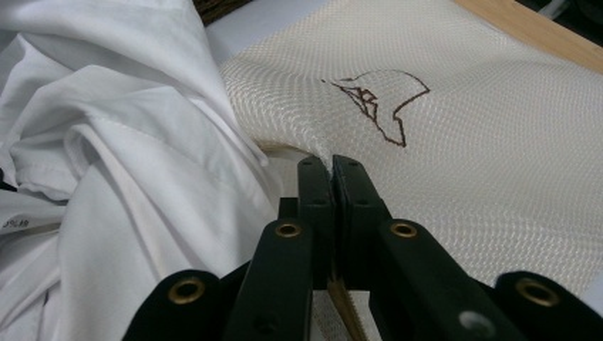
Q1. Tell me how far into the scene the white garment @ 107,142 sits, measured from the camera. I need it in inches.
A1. Maybe 6.2 inches.

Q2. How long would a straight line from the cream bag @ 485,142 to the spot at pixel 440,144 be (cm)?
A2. It comes to 3.8 centimeters.

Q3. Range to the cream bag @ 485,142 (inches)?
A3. Maybe 9.1 inches.

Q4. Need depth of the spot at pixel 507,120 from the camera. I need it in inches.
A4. Depth: 9.5 inches.

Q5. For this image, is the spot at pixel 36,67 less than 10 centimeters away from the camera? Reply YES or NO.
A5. NO

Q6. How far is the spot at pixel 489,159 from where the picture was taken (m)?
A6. 0.226 meters.

